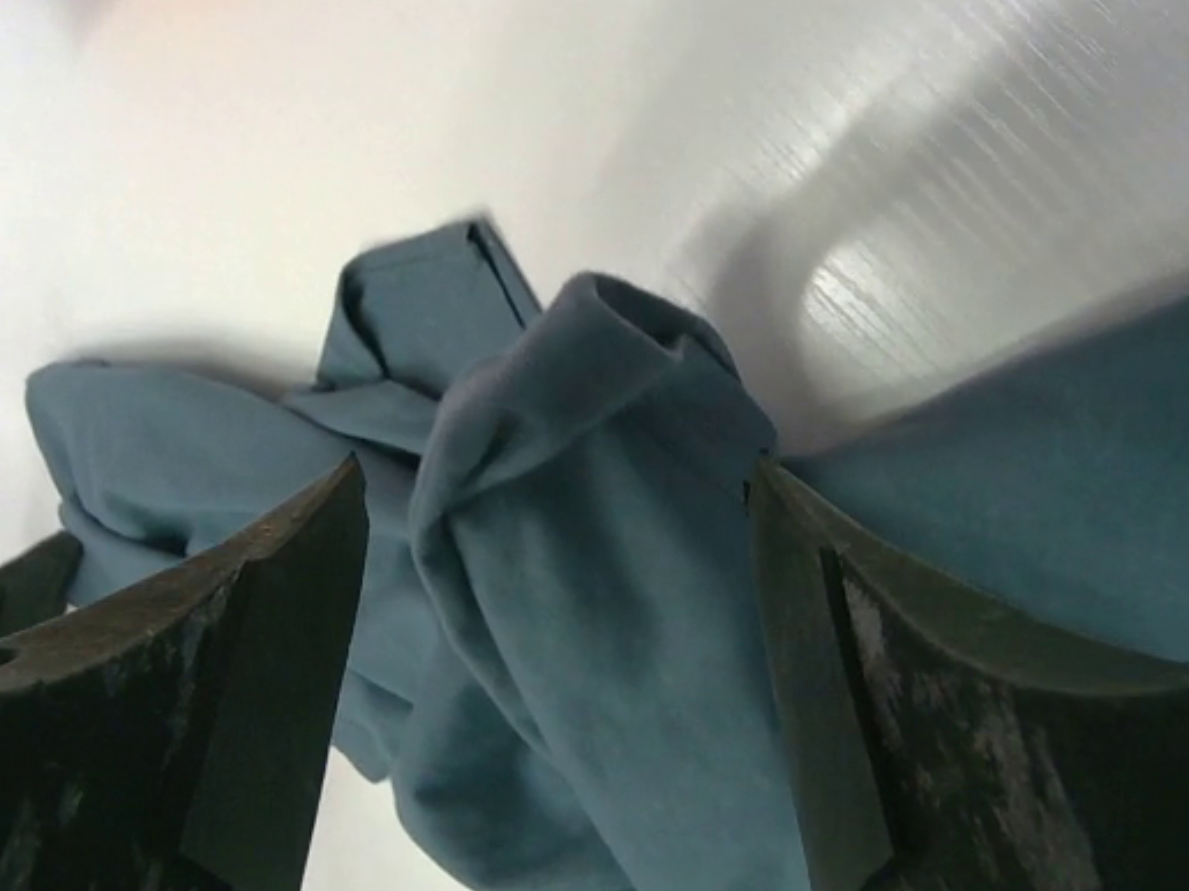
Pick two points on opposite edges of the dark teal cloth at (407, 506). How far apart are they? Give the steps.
Real size ≈ 17.3 cm
Edges: (386, 247), (437, 859)
Apparent size = √((437 - 386)² + (859 - 247)²) = 614 px
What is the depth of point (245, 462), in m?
0.30
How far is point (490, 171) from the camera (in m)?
0.24
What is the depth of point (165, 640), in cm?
8.1
